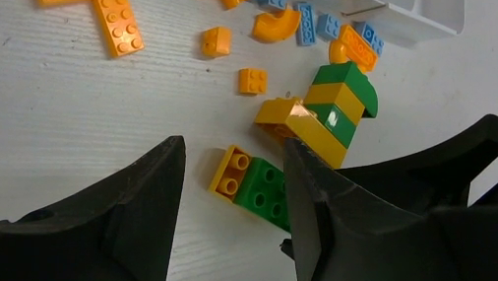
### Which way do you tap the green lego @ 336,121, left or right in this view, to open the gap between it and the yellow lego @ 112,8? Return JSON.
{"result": "right"}

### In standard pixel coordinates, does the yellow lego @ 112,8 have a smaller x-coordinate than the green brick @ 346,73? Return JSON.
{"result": "yes"}

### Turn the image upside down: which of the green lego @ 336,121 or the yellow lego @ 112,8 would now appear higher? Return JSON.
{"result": "the green lego"}

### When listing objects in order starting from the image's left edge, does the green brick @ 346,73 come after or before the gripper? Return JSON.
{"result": "after"}

